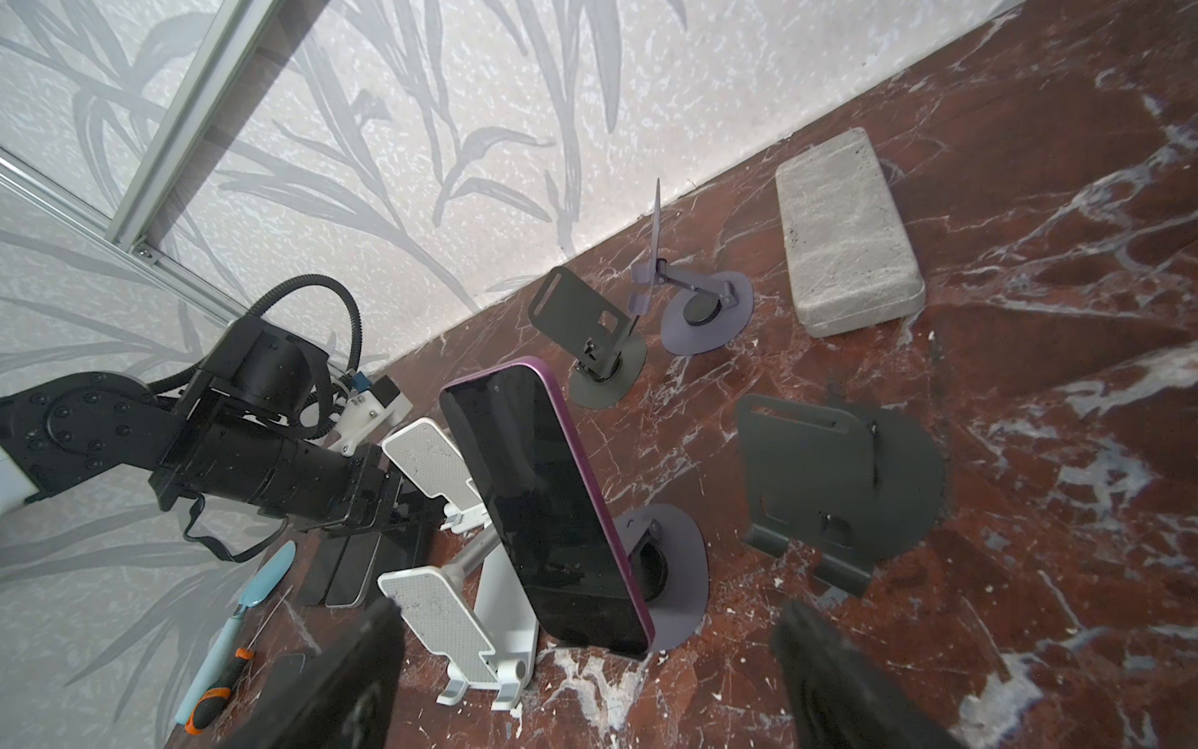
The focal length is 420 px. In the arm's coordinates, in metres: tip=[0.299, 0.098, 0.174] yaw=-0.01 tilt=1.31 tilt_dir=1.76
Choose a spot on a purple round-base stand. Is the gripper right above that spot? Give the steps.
Purple round-base stand: pixel (679, 563)
Where the gripper would land: (803, 725)
Offset right in the picture ~ -0.047 m
Offset up in the picture ~ 0.077 m
Picture right, in the arm's axes = (cos(yaw), sin(yaw)) = (cos(-0.01), sin(-0.01)) = (1.000, -0.010)
Picture up, in the arm's axes = (-sin(yaw), cos(yaw)) = (0.010, 1.000)
Move = offset right * picture right + offset up * picture up = -0.047 * (1.000, -0.010) + 0.077 * (0.010, 1.000) = (-0.046, 0.077) m
Target = tip + move = (0.299, 0.098) + (-0.046, 0.077) = (0.253, 0.175) m
Distance to move = sqrt((-0.046)**2 + 0.077**2) = 0.090 m
Lined up (within 0.02 m)? 0.090 >= 0.02, so no
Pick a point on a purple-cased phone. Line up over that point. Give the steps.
Purple-cased phone: pixel (545, 512)
Where the gripper would land: (803, 725)
Offset right in the picture ~ -0.064 m
Offset up in the picture ~ 0.067 m
Picture right, in the arm's axes = (cos(yaw), sin(yaw)) = (cos(-0.01), sin(-0.01)) = (1.000, -0.010)
Picture up, in the arm's axes = (-sin(yaw), cos(yaw)) = (0.010, 1.000)
Move = offset right * picture right + offset up * picture up = -0.064 * (1.000, -0.010) + 0.067 * (0.010, 1.000) = (-0.063, 0.068) m
Target = tip + move = (0.299, 0.098) + (-0.063, 0.068) = (0.236, 0.166) m
Distance to move = sqrt((-0.063)**2 + 0.068**2) = 0.093 m
Lined up to begin with (within 0.02 m)? 0.093 >= 0.02, so no
